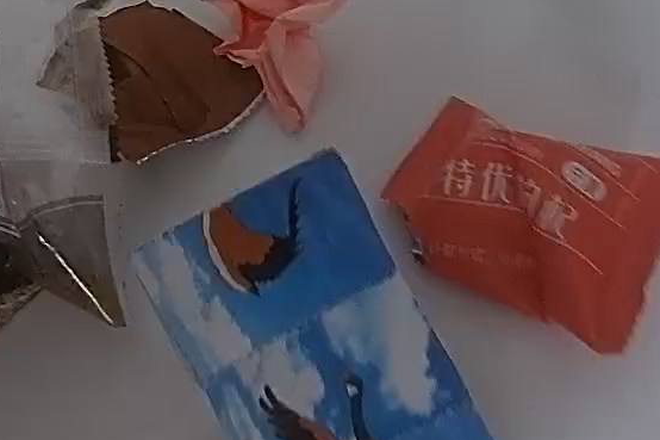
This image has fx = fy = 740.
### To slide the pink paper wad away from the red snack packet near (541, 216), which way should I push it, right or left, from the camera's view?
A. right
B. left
B

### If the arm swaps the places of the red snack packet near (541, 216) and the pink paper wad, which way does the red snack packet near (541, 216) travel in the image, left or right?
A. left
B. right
A

